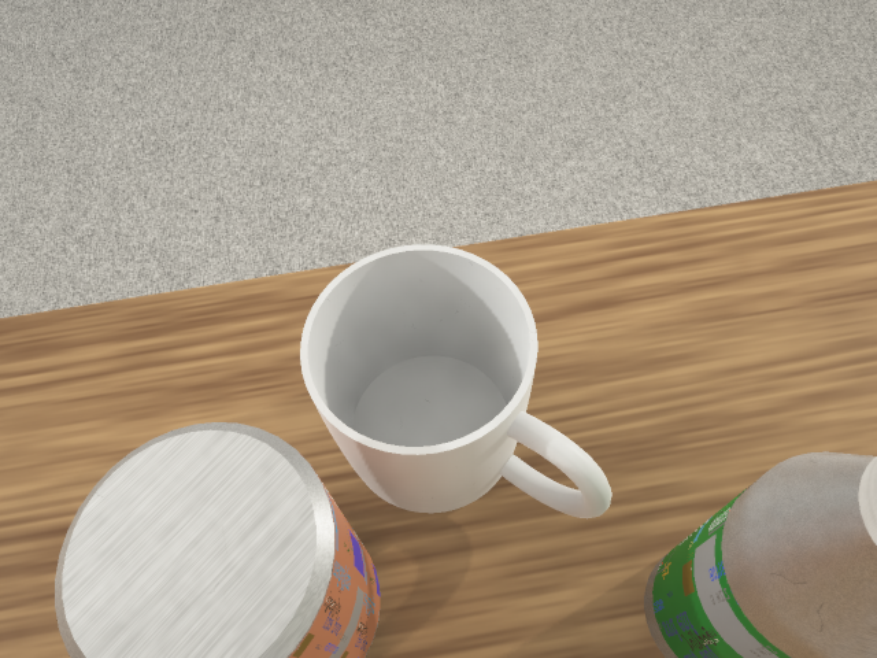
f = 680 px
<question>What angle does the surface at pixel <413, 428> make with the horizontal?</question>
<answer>0 deg</answer>
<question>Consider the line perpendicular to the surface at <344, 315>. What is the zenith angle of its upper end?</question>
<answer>89 deg</answer>
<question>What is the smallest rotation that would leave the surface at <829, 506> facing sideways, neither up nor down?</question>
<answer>22 deg</answer>
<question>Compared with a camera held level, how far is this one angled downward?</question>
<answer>61 deg</answer>
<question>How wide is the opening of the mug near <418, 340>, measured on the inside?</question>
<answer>8 cm</answer>
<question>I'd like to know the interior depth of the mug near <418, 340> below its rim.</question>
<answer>8 cm</answer>
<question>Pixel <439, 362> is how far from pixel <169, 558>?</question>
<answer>17 cm</answer>
